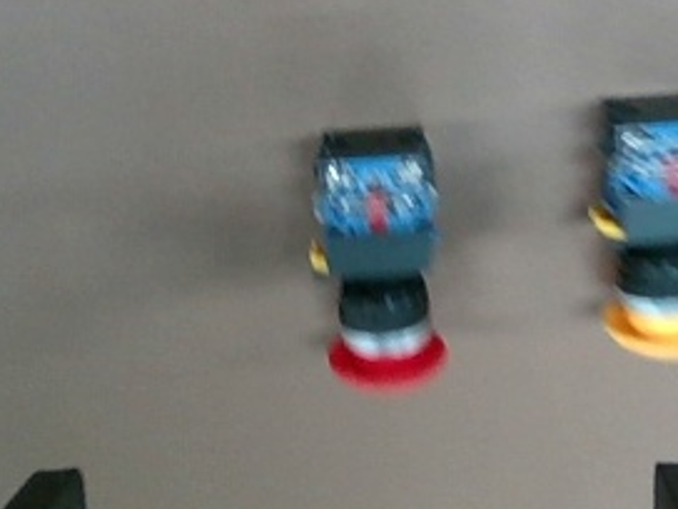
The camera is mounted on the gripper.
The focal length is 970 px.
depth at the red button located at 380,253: 28.9 cm
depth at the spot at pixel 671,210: 27.6 cm
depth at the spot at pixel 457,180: 30.7 cm
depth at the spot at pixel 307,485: 36.4 cm
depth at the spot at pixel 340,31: 28.7 cm
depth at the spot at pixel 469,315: 33.0 cm
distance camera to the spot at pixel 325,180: 28.2 cm
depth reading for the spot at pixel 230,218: 31.8 cm
